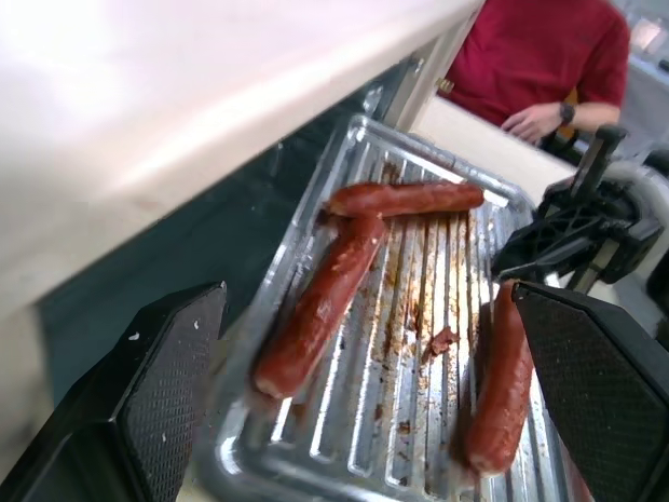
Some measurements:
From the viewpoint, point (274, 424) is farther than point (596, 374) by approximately 6.9 centimeters.
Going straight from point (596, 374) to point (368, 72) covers 10.0 centimeters.
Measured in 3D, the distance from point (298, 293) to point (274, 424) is 5.4 centimeters.
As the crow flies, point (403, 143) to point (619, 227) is 13.6 centimeters.
